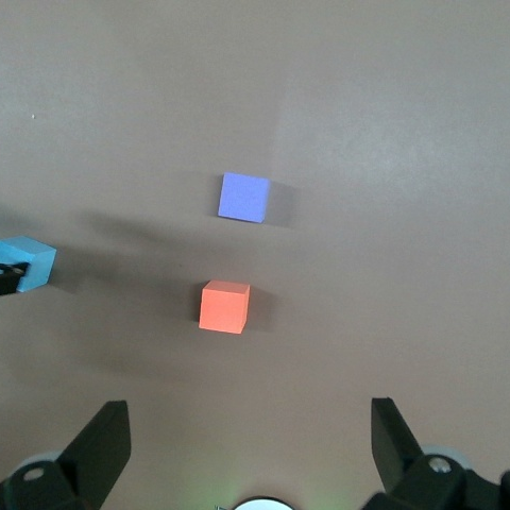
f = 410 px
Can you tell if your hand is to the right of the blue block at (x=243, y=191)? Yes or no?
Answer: yes
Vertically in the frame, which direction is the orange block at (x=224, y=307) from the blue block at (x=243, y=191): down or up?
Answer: down
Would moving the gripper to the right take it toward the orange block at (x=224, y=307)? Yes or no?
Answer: no
